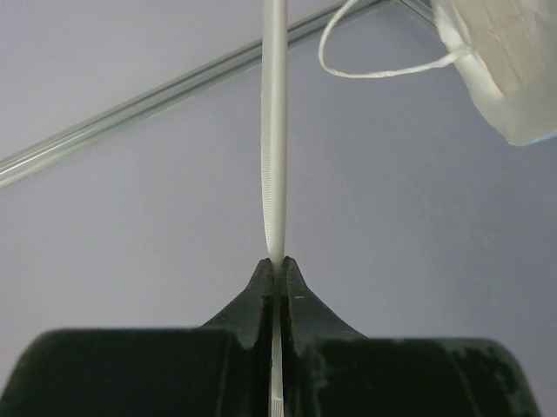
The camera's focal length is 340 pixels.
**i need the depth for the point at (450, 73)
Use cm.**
58.1 centimeters

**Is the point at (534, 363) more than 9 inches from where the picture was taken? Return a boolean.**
True

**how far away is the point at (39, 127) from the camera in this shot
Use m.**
0.587 meters

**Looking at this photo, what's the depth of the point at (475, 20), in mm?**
224 millimeters

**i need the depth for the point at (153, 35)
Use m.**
0.569 meters

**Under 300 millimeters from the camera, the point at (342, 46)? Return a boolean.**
False

